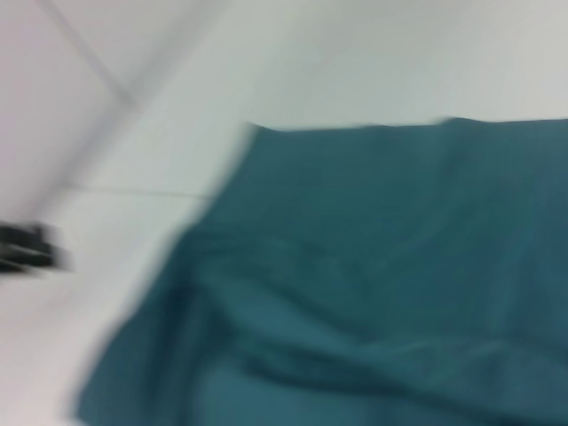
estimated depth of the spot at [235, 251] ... 0.50 metres
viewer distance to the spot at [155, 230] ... 0.60 metres
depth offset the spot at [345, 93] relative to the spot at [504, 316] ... 0.27 metres
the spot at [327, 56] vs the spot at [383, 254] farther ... the spot at [327, 56]
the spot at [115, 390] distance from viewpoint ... 0.46 metres
